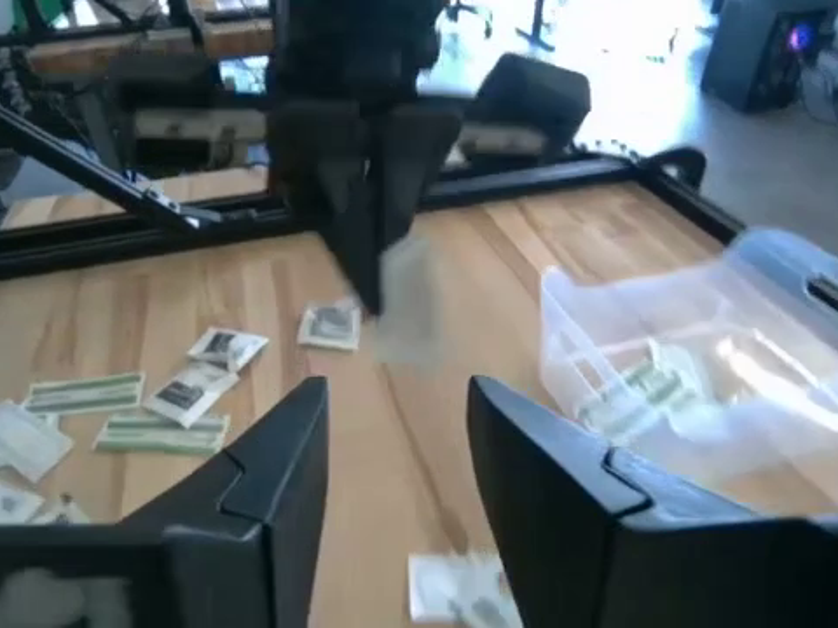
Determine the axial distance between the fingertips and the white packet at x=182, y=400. 10.4 in.
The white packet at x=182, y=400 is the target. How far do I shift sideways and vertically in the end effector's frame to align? Left by 5.4 in, then down by 5.8 in.
